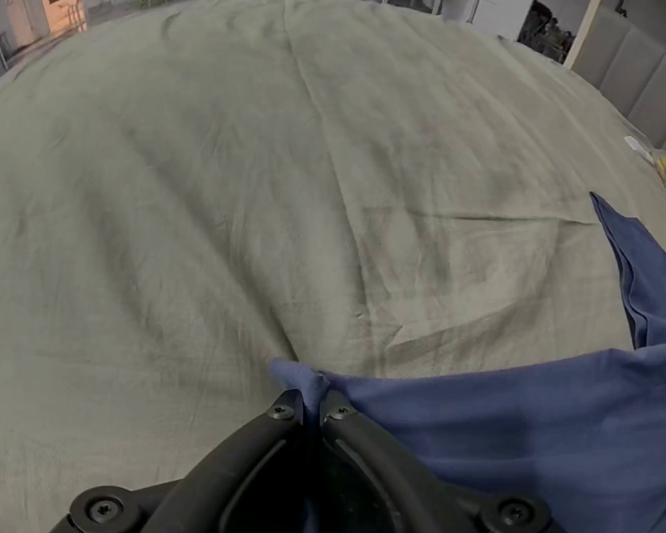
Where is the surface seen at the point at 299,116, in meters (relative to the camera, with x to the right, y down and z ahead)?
(-0.020, -0.098, 0.172)

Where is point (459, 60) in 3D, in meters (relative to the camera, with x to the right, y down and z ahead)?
(0.182, -0.284, 0.312)

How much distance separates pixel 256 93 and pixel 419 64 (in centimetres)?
19.9

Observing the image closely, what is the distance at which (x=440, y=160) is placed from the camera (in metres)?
0.171

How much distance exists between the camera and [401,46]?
296 mm

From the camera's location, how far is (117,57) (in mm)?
230

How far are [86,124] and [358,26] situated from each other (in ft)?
1.250

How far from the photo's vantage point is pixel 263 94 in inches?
7.19

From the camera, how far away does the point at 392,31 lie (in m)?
0.338

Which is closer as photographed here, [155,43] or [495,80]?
[155,43]

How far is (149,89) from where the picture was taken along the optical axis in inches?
7.06

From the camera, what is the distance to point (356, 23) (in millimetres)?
339

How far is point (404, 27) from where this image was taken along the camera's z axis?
378 millimetres

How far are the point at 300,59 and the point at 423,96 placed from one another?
0.119 meters

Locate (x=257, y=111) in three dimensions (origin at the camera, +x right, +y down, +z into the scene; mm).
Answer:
(-49, -104, 171)

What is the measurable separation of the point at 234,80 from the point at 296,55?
83 mm

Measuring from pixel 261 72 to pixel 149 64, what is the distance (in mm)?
137

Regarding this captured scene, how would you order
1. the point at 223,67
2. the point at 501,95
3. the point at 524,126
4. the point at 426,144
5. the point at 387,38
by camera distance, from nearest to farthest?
the point at 426,144, the point at 223,67, the point at 524,126, the point at 501,95, the point at 387,38

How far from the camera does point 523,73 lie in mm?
378

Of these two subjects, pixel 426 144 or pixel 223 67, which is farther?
pixel 223 67

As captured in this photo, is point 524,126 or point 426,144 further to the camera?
point 524,126

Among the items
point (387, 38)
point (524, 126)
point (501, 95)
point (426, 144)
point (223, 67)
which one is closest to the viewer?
point (426, 144)

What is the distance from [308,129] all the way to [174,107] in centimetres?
10.2
